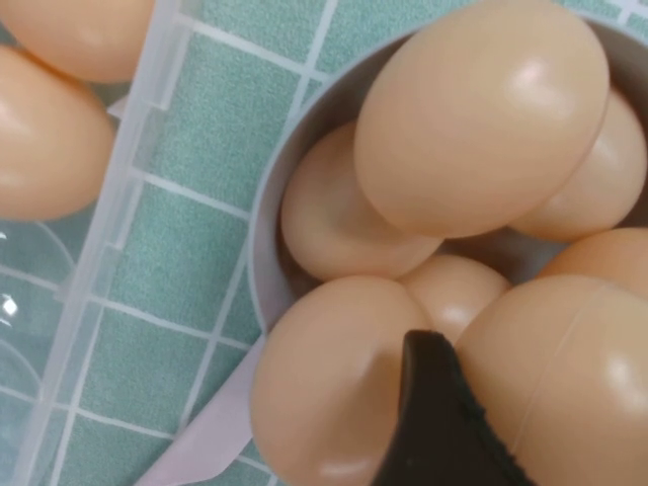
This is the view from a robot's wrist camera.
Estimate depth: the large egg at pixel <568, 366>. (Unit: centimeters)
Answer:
About 9.5 cm
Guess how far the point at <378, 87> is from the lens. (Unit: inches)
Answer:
About 4.7 in
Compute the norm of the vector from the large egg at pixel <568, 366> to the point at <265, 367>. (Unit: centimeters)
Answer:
About 6.6 cm
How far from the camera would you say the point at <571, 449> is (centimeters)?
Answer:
About 9.3 cm
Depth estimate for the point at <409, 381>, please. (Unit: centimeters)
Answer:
About 9.3 cm
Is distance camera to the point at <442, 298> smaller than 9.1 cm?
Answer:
No
